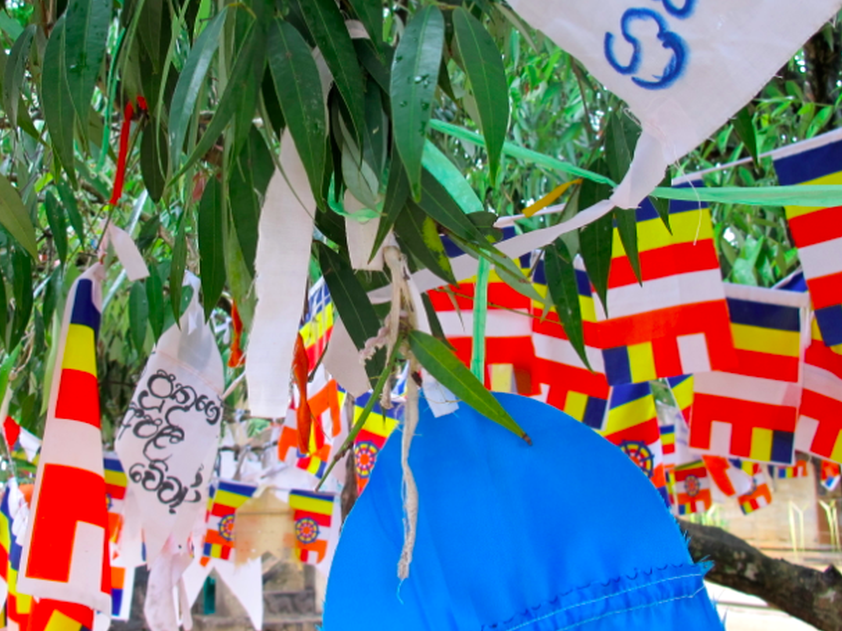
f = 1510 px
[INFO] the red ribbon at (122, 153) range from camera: 1.2 m
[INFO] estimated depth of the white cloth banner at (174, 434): 1.8 m
